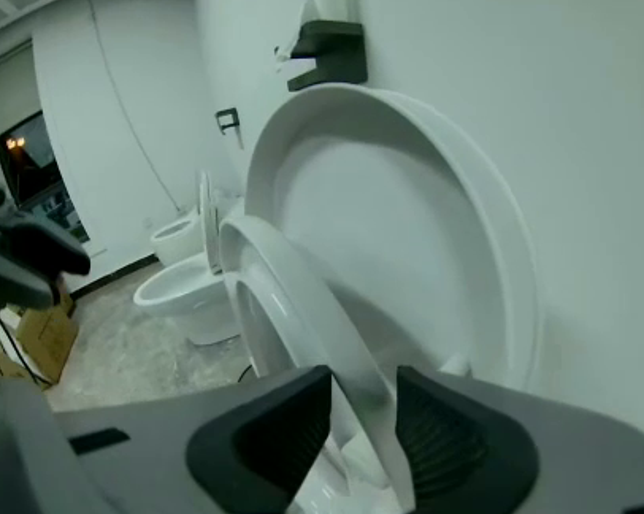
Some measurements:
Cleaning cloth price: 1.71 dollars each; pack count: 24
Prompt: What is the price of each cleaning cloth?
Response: 1.71 dollars

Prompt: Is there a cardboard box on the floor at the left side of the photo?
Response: Yes, there is.

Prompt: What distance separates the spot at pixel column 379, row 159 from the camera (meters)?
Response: The estimated depth of the spot at pixel column 379, row 159 from the camera is 0.153m.

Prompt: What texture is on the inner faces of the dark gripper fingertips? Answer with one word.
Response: Ribbed

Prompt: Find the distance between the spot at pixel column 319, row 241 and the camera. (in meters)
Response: The depth of the spot at pixel column 319, row 241 is 0.258m.

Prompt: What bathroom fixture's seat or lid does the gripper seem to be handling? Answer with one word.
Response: Toilet

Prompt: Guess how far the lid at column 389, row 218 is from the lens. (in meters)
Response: The distance from the camera to the lid at column 389, row 218 comes out to 0.163m.

